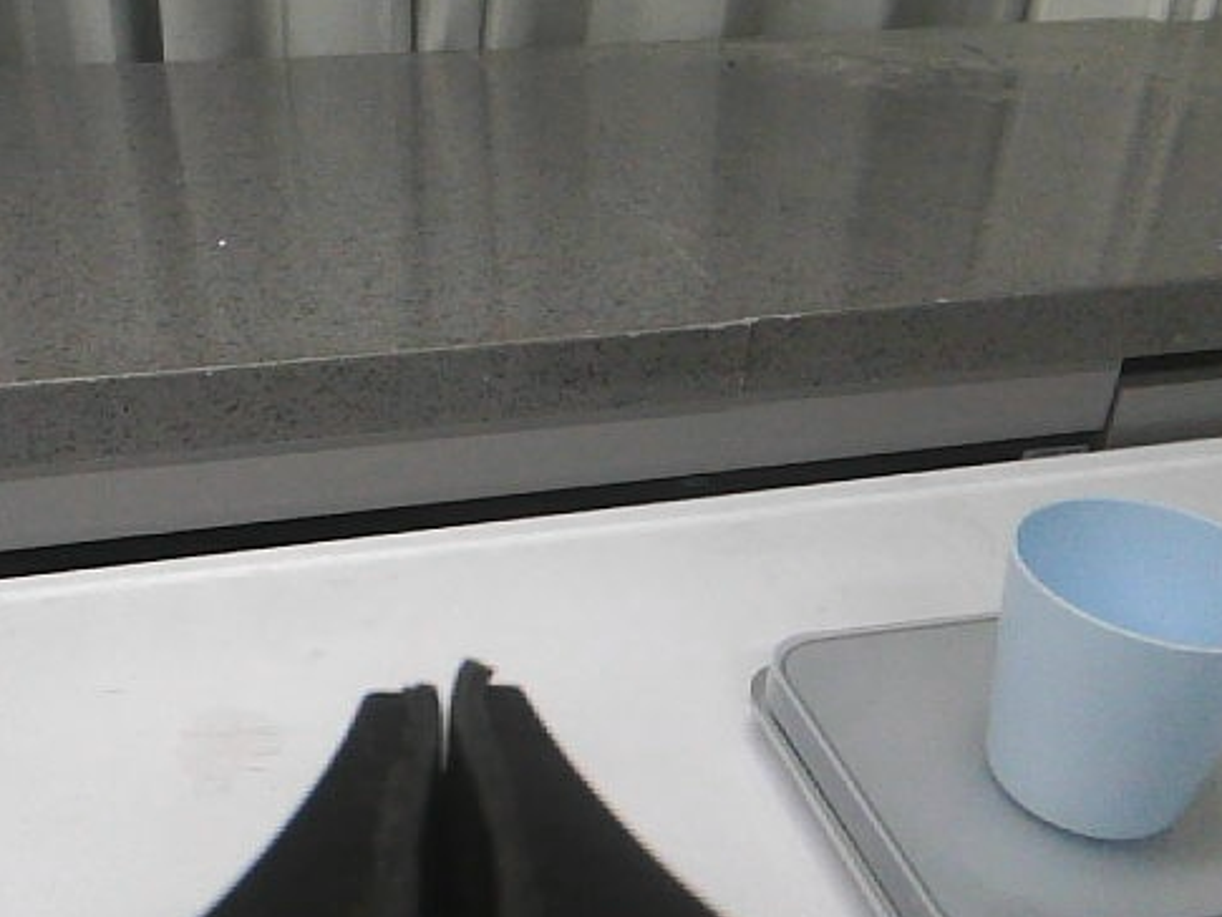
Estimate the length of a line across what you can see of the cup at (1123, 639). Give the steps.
True span ≈ 10.1 cm
Opposite edges: (1102, 838), (1139, 502)
Apparent span = sqrt((1139 - 1102)^2 + (838 - 502)^2) = 338 px
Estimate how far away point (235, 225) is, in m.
0.682
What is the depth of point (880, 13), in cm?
117.1
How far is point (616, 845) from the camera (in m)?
0.087
